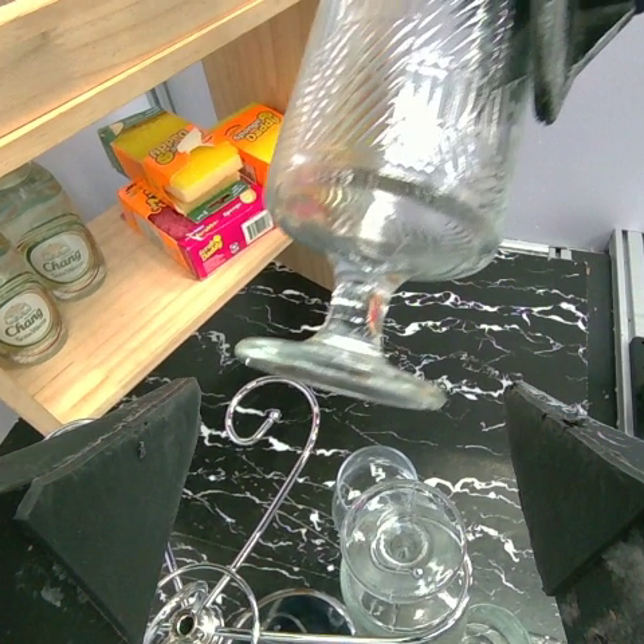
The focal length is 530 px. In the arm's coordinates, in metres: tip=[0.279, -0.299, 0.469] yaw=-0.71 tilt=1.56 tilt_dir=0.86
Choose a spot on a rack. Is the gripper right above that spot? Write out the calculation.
Rack: pixel (50, 66)
Spot straight below the gripper: (348, 394)
Offset right in the picture ≈ -0.170 m
Offset up in the picture ≈ 0.218 m
Picture right, in the arm's axes = (cos(yaw), sin(yaw)) = (cos(-0.71), sin(-0.71)) = (0.758, -0.652)
Picture up, in the arm's axes = (-sin(yaw), cos(yaw)) = (0.652, 0.758)
Move = offset right * picture right + offset up * picture up = -0.170 * (0.758, -0.652) + 0.218 * (0.652, 0.758) = (0.013, 0.276) m
Goal = tip + move = (0.279, -0.299) + (0.013, 0.276) = (0.292, -0.023) m
Distance to move = sqrt(0.013^2 + 0.276^2) = 0.276 m
Lined up (within 0.02 m)? 0.276 >= 0.02, so no
